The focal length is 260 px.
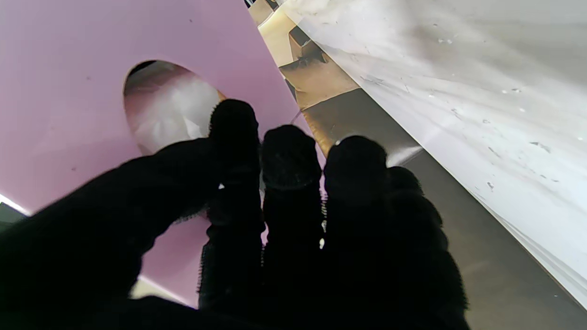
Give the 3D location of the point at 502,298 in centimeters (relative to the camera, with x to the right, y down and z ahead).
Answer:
(28.8, 18.4, 35.1)

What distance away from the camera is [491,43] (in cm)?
14.2

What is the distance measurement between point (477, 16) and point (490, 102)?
0.07 meters

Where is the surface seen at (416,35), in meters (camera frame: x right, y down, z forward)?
(0.096, -0.102, 0.205)

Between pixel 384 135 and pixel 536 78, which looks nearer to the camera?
pixel 536 78

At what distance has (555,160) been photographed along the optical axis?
0.17 m

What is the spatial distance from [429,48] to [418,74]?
5.6cm

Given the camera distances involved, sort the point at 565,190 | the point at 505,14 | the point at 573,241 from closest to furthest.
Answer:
the point at 505,14 → the point at 565,190 → the point at 573,241

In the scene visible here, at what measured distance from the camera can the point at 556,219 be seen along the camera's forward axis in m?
0.22

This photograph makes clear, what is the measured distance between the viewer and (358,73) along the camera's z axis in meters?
0.47

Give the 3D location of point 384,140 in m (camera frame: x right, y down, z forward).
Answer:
(0.183, -0.048, 0.522)

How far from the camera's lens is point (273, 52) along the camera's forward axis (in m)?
0.80

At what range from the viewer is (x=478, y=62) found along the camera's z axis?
0.538 feet

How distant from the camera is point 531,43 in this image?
0.12 meters

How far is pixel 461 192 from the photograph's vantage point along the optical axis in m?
0.42

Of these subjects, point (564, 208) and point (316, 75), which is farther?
point (316, 75)

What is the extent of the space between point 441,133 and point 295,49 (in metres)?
0.56

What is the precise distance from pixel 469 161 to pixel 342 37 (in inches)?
9.78

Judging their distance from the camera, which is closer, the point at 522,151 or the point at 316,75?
the point at 522,151

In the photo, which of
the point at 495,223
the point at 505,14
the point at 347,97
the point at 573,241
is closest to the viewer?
the point at 505,14

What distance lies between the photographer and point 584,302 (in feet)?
0.98

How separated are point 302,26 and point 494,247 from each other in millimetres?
613

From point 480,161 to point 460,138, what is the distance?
0.03 m
